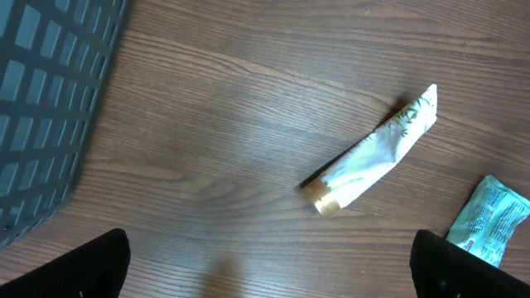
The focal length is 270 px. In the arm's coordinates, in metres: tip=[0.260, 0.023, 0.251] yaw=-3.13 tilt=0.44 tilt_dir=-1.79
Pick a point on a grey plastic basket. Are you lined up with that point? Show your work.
Grey plastic basket: pixel (61, 34)
Where the gripper would land: (244, 170)
Gap right in the picture ≈ -0.151 m
Gap up in the picture ≈ 0.123 m
Picture right, in the arm's axes = (cos(yaw), sin(yaw)) = (cos(-3.13), sin(-3.13)) = (-1.000, -0.012)
Picture up, in the arm's axes = (-sin(yaw), cos(yaw)) = (0.012, -1.000)
Move = gap right * picture right + gap up * picture up = -0.151 * (-1.000, -0.012) + 0.123 * (0.012, -1.000) = (0.152, -0.121) m
Goal = tip + move = (0.260, 0.023) + (0.152, -0.121) = (0.412, -0.098) m
Distance to move = sqrt(0.152^2 + (-0.121)^2) = 0.194 m
Lined up (within 0.02 m)? 0.194 >= 0.02, so no
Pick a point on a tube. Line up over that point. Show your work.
Tube: pixel (378, 152)
Where the gripper would land: (244, 170)
Gap right in the picture ≈ 0.169 m
Gap up in the picture ≈ 0.026 m
Picture right, in the arm's axes = (cos(yaw), sin(yaw)) = (cos(-3.13), sin(-3.13)) = (-1.000, -0.012)
Picture up, in the arm's axes = (-sin(yaw), cos(yaw)) = (0.012, -1.000)
Move = gap right * picture right + gap up * picture up = 0.169 * (-1.000, -0.012) + 0.026 * (0.012, -1.000) = (-0.169, -0.028) m
Goal = tip + move = (0.260, 0.023) + (-0.169, -0.028) = (0.091, -0.005) m
Distance to move = sqrt((-0.169)^2 + (-0.028)^2) = 0.171 m
Lined up to begin with (within 0.02 m)? 0.171 >= 0.02, so no
